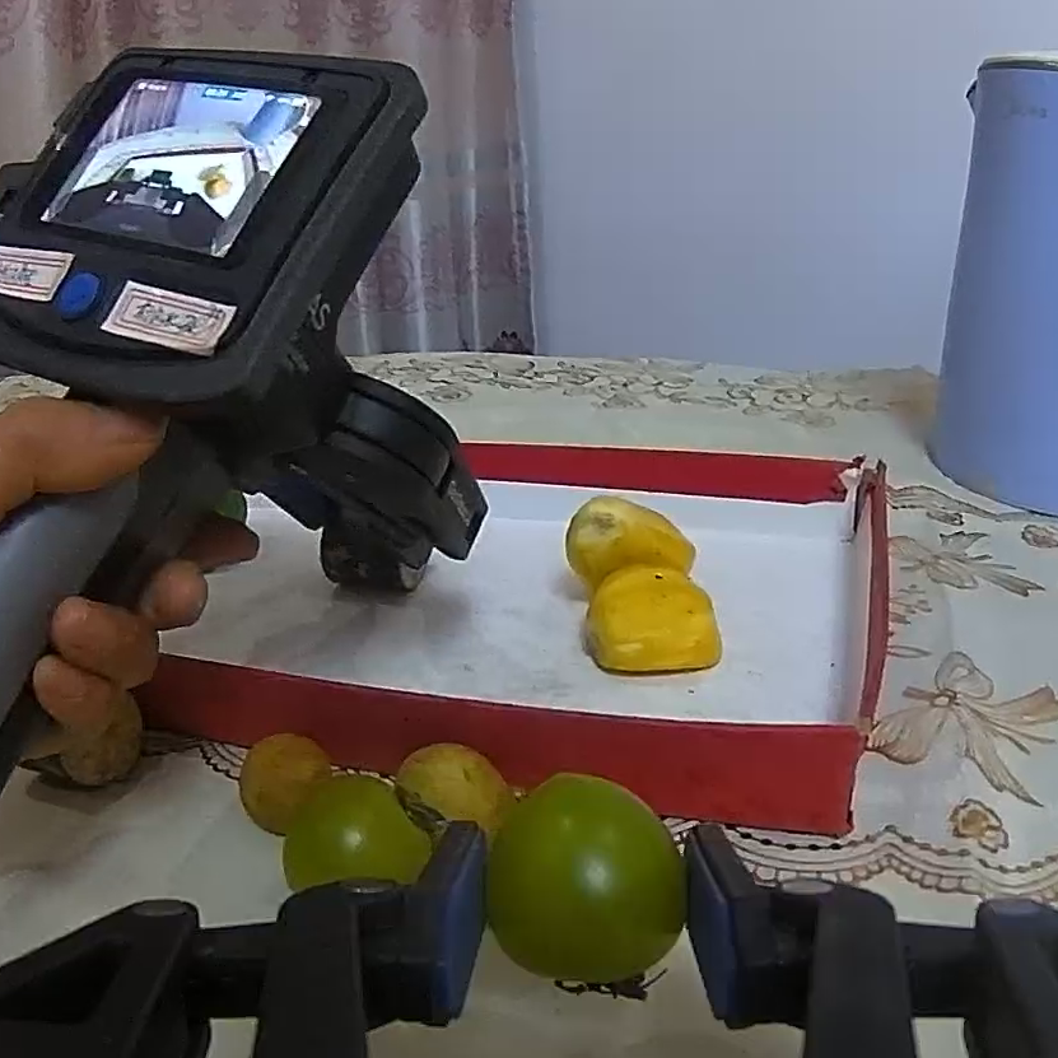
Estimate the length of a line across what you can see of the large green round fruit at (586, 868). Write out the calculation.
True size ≈ 3.1 cm
Opposite edges: (586, 774), (586, 984)
Size in pixels = 984 - 774 = 210 px
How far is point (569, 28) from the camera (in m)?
1.21
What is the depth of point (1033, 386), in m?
0.42
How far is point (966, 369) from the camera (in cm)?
45.5
